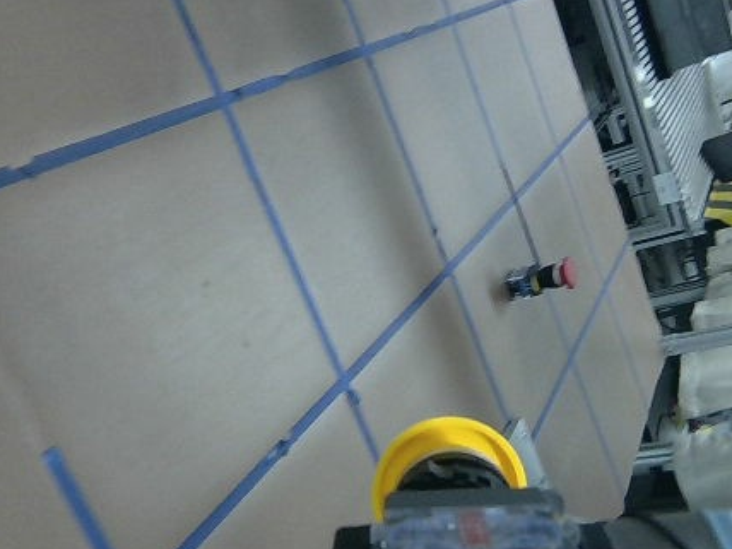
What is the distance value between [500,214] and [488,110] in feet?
0.518

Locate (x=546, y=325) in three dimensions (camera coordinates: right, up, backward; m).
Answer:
(0.270, -0.077, -1.172)

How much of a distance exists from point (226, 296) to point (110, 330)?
113 mm

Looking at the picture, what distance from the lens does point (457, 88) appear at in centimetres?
107.8

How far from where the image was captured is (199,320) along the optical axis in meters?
0.565

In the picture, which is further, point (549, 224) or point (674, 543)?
point (549, 224)

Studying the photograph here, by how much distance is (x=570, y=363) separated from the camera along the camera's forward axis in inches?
48.46

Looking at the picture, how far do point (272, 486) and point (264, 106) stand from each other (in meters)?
0.318

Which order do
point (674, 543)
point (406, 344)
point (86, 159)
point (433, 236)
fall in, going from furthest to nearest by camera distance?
1. point (433, 236)
2. point (406, 344)
3. point (86, 159)
4. point (674, 543)

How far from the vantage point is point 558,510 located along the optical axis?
0.466 ft

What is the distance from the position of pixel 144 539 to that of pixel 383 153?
49.6 centimetres

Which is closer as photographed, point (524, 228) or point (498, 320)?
point (498, 320)

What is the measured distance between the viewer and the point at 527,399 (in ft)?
3.410

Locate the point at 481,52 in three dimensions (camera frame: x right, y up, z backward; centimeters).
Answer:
(17.3, 33.3, -118.0)

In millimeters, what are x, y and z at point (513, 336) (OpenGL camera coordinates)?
(197, -82, -1043)

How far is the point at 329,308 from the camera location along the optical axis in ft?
2.305

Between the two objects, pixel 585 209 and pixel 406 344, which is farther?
pixel 585 209

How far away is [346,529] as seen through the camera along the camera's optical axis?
15.5cm

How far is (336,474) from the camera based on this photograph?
0.660m

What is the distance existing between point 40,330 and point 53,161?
10.6 centimetres

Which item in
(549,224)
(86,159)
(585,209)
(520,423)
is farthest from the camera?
(585,209)

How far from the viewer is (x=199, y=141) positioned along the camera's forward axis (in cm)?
60.8

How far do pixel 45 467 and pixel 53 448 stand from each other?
0.012 m
